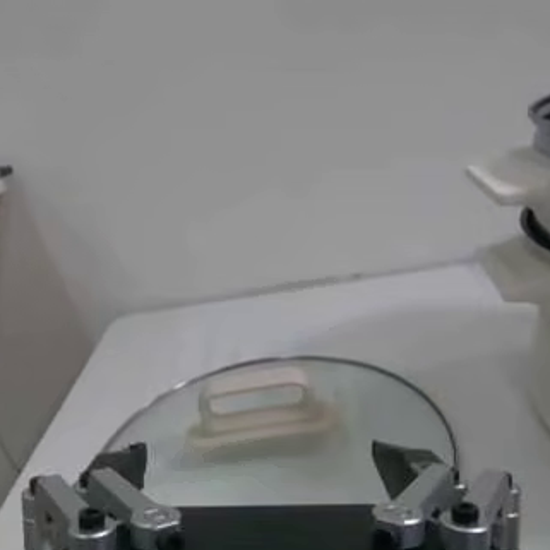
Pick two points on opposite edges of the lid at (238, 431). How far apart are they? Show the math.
True span ≈ 28.2 cm
Edge pixels: (117, 434), (449, 427)
Span in the image = √((449 - 117)² + (434 - 427)²) = 332 px
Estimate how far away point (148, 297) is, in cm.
77.0
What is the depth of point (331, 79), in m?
0.64
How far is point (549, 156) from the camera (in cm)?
31.8
